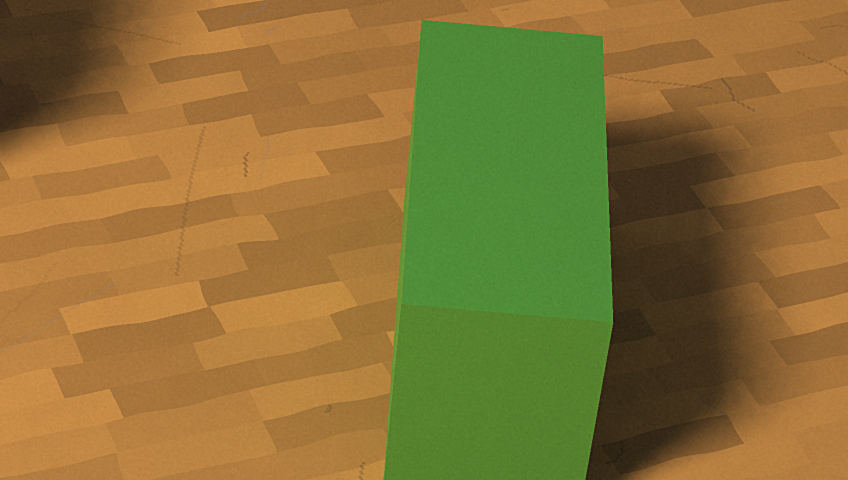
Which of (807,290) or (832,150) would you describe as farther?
(832,150)

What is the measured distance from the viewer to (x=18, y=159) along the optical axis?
56.8 centimetres

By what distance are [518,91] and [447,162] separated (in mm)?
32

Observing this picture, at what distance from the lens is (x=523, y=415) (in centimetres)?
47.4

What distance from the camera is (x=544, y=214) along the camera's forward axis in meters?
0.482

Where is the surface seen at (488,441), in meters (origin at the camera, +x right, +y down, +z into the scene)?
(0.013, 0.042, 0.479)

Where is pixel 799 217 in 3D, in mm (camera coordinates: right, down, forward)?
(94, -6, 575)

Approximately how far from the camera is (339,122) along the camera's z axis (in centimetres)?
59.0

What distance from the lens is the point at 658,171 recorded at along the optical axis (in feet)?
1.921

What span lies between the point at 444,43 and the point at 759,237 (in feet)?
0.322

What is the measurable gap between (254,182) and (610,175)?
0.090 m

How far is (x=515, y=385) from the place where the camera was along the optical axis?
0.469 meters

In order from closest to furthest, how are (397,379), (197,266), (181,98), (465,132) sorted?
(397,379)
(465,132)
(197,266)
(181,98)

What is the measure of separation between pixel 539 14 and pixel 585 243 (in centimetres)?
17.3

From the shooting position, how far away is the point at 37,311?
1.724ft

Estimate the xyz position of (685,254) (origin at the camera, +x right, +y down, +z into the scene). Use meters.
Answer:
(0.063, 0.004, 0.560)

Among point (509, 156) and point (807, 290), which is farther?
point (807, 290)

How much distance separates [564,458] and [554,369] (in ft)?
0.082

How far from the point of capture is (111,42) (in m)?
0.610

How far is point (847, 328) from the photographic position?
544mm

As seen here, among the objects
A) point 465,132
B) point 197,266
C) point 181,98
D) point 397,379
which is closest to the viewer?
point 397,379

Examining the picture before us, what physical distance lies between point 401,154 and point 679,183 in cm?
7.0

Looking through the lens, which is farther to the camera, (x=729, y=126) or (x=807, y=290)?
(x=729, y=126)
